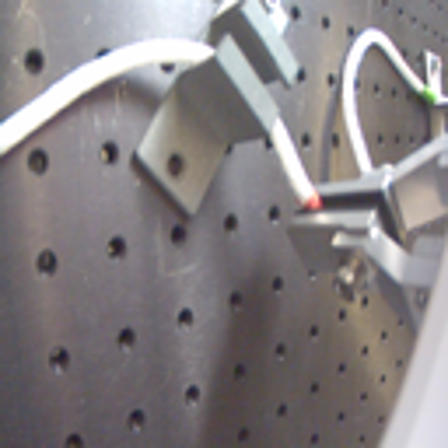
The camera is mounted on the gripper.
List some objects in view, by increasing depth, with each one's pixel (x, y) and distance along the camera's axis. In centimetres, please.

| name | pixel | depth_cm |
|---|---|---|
| white cable | [36, 113] | 9.9 |
| gray metal bracket | [218, 103] | 12.4 |
| white cable | [365, 40] | 20.0 |

